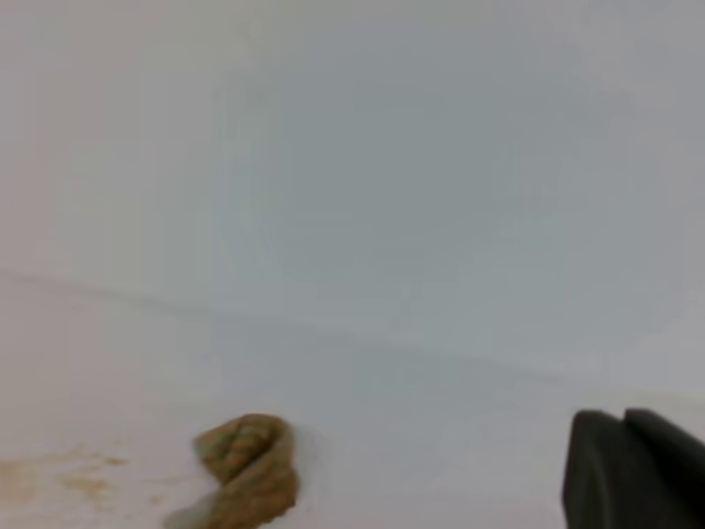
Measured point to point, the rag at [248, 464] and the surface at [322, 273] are 223 mm apart.
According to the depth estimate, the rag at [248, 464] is 517 mm from the camera.
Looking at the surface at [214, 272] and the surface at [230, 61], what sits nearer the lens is the surface at [230, 61].
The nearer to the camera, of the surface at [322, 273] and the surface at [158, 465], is the surface at [158, 465].
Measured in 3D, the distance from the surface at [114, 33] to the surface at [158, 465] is 389 mm.
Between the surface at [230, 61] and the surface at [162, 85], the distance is 73 mm.
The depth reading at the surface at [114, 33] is 620 mm.
